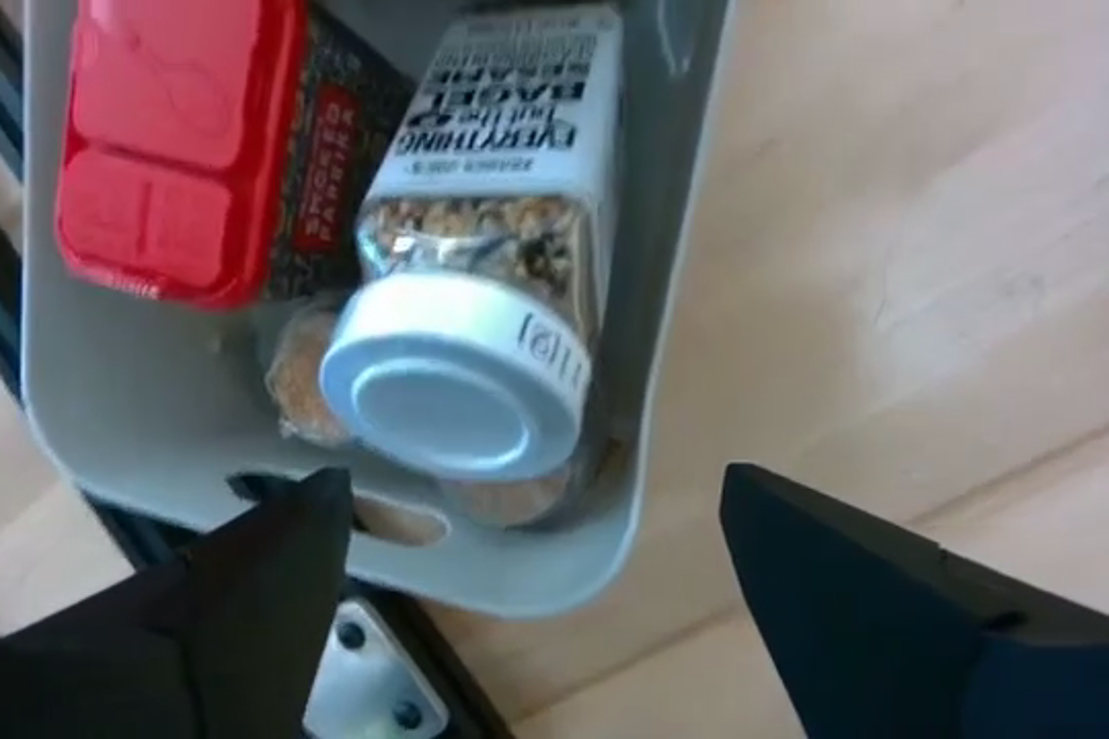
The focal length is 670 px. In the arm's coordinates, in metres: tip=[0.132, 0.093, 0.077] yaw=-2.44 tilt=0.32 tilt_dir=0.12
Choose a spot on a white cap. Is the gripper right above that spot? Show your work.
White cap: pixel (446, 386)
Going straight down, the gripper lands at: (545, 480)
Error right in the image ~ -0.014 m
Error up in the image ~ 0.018 m
Image right, in the arm's axes = (cos(yaw), sin(yaw)) = (cos(-2.44), sin(-2.44)) = (-0.764, -0.645)
Image up, in the arm's axes = (-sin(yaw), cos(yaw)) = (0.645, -0.764)
Move = error right * image right + error up * image up = -0.014 * (-0.764, -0.645) + 0.018 * (0.645, -0.764) = (0.022, -0.005) m
Goal = tip + move = (0.132, 0.093) + (0.022, -0.005) = (0.154, 0.088) m
Length of the move = sqrt(0.022**2 + (-0.005)**2) = 0.023 m
Lined up (within 0.02 m)? 0.023 >= 0.02, so no
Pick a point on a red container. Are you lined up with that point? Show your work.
Red container: pixel (167, 134)
Going straight down, the gripper lands at: (545, 480)
Error right in the image ~ -0.075 m
Error up in the image ~ 0.062 m
Image right, in the arm's axes = (cos(yaw), sin(yaw)) = (cos(-2.44), sin(-2.44)) = (-0.764, -0.645)
Image up, in the arm's axes = (-sin(yaw), cos(yaw)) = (0.645, -0.764)
Move = error right * image right + error up * image up = -0.075 * (-0.764, -0.645) + 0.062 * (0.645, -0.764) = (0.097, 0.001) m
Goal = tip + move = (0.132, 0.093) + (0.097, 0.001) = (0.229, 0.094) m
Length of the move = sqrt(0.097**2 + 0.001**2) = 0.097 m
Lined up (within 0.02 m)? 0.097 >= 0.02, so no
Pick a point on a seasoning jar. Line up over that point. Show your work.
Seasoning jar: pixel (483, 185)
Going straight down, the gripper lands at: (545, 480)
Error right in the image ~ -0.012 m
Error up in the image ~ 0.051 m
Image right, in the arm's axes = (cos(yaw), sin(yaw)) = (cos(-2.44), sin(-2.44)) = (-0.764, -0.645)
Image up, in the arm's axes = (-sin(yaw), cos(yaw)) = (0.645, -0.764)
Move = error right * image right + error up * image up = -0.012 * (-0.764, -0.645) + 0.051 * (0.645, -0.764) = (0.042, -0.031) m
Goal = tip + move = (0.132, 0.093) + (0.042, -0.031) = (0.174, 0.062) m
Length of the move = sqrt(0.042**2 + (-0.031)**2) = 0.052 m
Lined up to begin with (within 0.02 m)? 0.052 >= 0.02, so no
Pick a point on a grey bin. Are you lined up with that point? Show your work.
Grey bin: pixel (563, 561)
Going straight down, the gripper lands at: (545, 480)
Error right in the image ~ 0.000 m
Error up in the image ~ -0.025 m
Image right, in the arm's axes = (cos(yaw), sin(yaw)) = (cos(-2.44), sin(-2.44)) = (-0.764, -0.645)
Image up, in the arm's axes = (-sin(yaw), cos(yaw)) = (0.645, -0.764)
Move = error right * image right + error up * image up = 0.000 * (-0.764, -0.645) + (-0.025) * (0.645, -0.764) = (-0.016, 0.019) m
Goal = tip + move = (0.132, 0.093) + (-0.016, 0.019) = (0.116, 0.112) m
Length of the move = sqrt((-0.016)**2 + 0.019**2) = 0.025 m
Lined up (within 0.02 m)? 0.025 >= 0.02, so no
